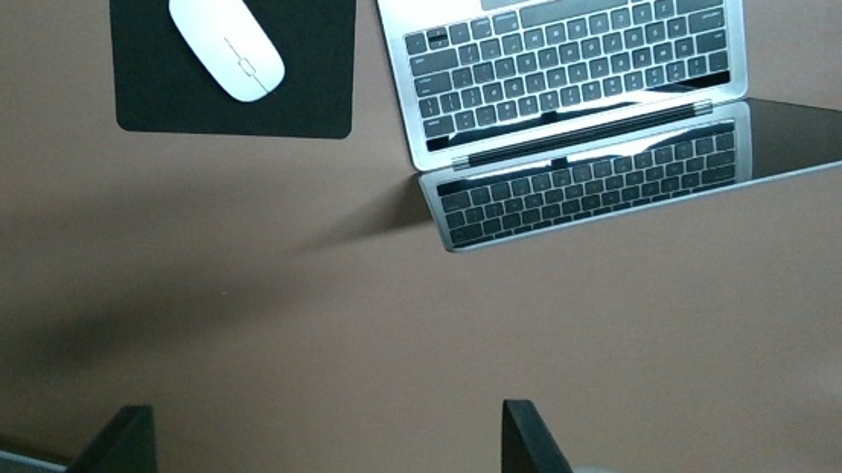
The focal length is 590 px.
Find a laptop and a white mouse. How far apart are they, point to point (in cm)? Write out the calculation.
Laptop: pixel (562, 15), depth: about 49.4 cm
White mouse: pixel (213, 19), depth: about 48.0 cm
Gap in the image plane: about 28.9 cm
Depth gap = 49.4 - 48.0 = 1.4 cm
Distance = sqrt(gap in the image plane^2 + depth gap^2) = sqrt(28.9^2 + 1.4^2) = 28.9 cm
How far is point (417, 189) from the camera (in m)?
0.539
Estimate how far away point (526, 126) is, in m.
0.518
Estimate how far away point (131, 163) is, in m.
0.529
